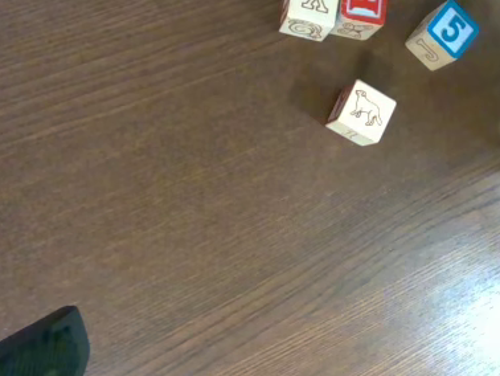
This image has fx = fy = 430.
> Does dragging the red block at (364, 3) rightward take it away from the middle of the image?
yes
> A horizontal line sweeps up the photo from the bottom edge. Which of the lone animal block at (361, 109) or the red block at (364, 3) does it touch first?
the lone animal block
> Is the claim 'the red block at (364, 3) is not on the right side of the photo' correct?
no
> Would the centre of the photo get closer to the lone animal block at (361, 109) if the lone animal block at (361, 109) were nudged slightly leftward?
yes
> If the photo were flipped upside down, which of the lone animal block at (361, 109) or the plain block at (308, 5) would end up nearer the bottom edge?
the plain block
